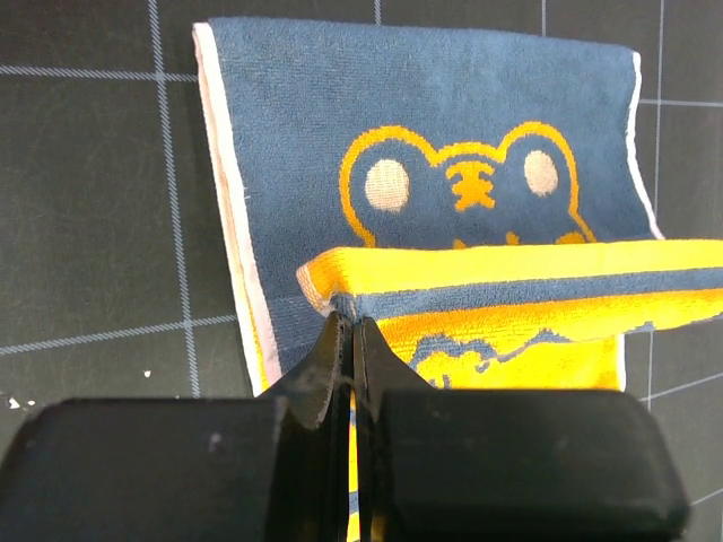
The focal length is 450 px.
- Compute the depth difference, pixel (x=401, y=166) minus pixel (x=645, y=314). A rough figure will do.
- 37 mm
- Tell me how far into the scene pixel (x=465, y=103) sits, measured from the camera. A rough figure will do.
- 235 mm
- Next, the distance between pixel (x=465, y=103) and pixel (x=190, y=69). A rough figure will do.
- 137 mm
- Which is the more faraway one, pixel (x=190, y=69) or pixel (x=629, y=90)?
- Pixel (x=629, y=90)
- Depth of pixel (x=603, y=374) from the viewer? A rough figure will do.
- 301 mm
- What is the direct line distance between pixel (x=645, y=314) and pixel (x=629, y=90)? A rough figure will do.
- 167 mm
